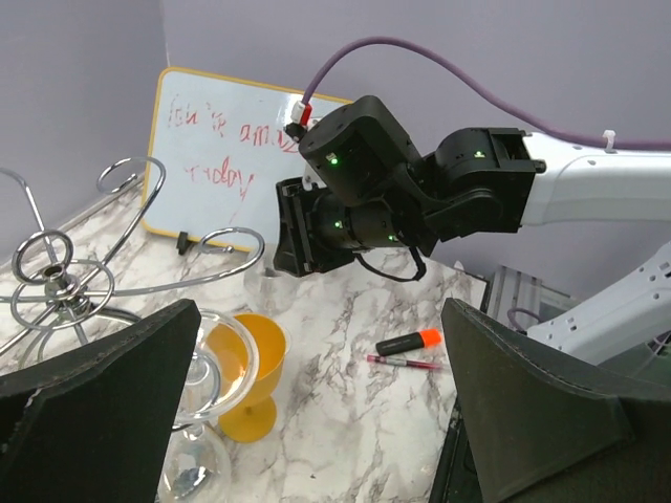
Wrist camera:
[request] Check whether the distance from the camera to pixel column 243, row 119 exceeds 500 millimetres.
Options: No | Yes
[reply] Yes
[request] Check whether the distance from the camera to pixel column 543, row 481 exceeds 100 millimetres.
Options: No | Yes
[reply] No
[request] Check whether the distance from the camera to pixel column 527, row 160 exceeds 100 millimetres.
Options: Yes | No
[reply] Yes
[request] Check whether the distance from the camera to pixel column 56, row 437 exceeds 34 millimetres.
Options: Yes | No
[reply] Yes
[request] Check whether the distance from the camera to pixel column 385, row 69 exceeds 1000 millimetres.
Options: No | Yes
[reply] No
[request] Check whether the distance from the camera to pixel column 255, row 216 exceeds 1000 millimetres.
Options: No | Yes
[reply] No
